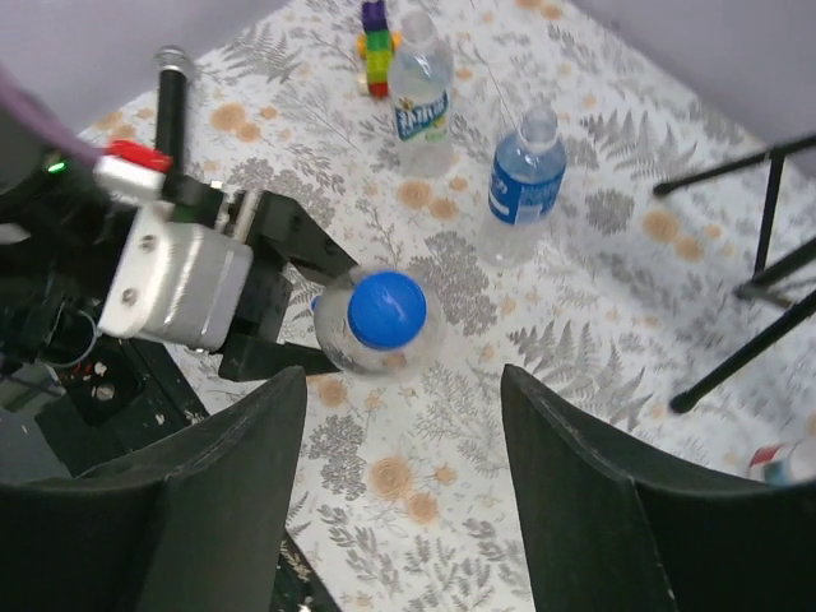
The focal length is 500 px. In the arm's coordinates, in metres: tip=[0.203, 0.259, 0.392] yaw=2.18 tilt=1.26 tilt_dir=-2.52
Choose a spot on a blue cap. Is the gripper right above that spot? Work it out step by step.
Blue cap: pixel (386, 305)
Spot straight below the gripper: (427, 472)
Offset right in the image ≈ -0.008 m
Offset up in the image ≈ 0.034 m
Image right, in the arm's axes = (cos(yaw), sin(yaw)) = (cos(2.18), sin(2.18)) = (-0.572, 0.820)
Image up, in the arm's axes = (-sin(yaw), cos(yaw)) = (-0.820, -0.572)
Move = offset right × image right + offset up × image up = -0.008 × (-0.572, 0.820) + 0.034 × (-0.820, -0.572) = (-0.023, -0.026) m
New position = tip + move = (0.203, 0.259) + (-0.023, -0.026) = (0.180, 0.233) m
Length of the move = √((-0.023)² + (-0.026)²) = 0.035 m
Lined up (within 0.02 m)? 0.035 ≥ 0.02, so no
